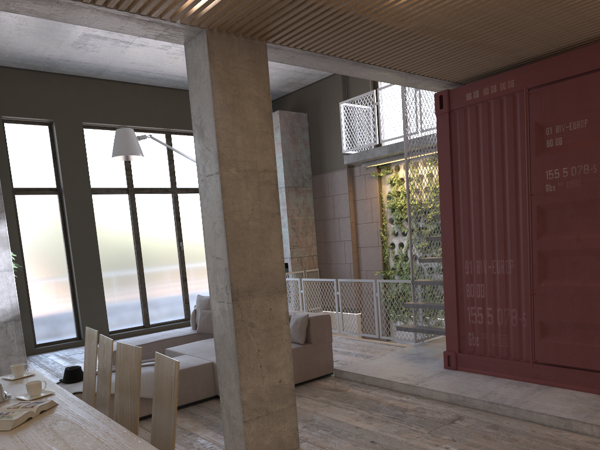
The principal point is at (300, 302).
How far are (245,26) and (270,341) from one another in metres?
2.31

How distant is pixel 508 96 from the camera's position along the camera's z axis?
502 centimetres

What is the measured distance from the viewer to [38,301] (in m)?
9.68

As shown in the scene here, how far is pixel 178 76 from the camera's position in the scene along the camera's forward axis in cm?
1024

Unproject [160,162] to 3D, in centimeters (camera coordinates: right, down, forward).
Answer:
(-300, -301, 1106)

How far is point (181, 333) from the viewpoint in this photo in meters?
7.85

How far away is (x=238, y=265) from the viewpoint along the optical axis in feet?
12.7

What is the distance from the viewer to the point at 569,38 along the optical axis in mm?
4390

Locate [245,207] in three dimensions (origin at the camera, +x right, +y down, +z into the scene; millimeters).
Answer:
(-414, -721, 3885)

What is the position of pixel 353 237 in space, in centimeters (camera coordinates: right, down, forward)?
(115, -141, 1110)

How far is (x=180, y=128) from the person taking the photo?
1110 centimetres

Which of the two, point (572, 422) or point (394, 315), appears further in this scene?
point (394, 315)

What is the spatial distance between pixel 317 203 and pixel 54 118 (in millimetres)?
5556

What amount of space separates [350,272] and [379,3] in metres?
7.98

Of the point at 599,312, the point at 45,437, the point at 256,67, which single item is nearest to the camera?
the point at 45,437

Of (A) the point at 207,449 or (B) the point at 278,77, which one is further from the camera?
(B) the point at 278,77

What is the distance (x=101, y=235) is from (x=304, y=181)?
14.9ft

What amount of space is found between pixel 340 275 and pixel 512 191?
6.54 metres

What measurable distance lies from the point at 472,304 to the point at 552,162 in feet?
5.45

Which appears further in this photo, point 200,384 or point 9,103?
point 9,103

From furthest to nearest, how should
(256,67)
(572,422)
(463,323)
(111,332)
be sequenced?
(111,332)
(463,323)
(572,422)
(256,67)

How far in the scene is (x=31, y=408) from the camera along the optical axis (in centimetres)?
290

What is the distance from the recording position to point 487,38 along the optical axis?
423 cm
